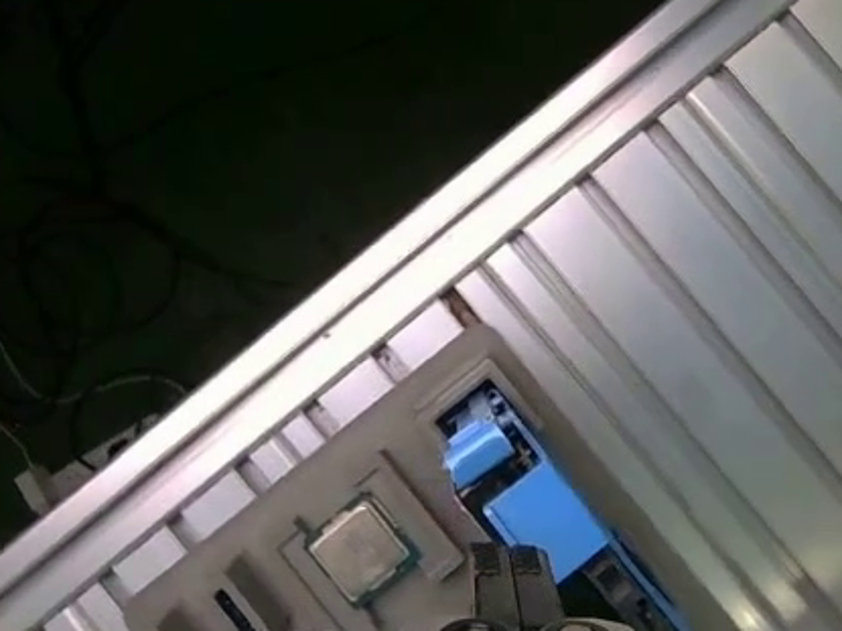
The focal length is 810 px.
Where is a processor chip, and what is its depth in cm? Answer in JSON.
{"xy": [362, 550], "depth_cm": 33.6}
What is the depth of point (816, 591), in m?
0.354
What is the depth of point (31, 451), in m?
1.189
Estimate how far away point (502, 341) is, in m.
0.357
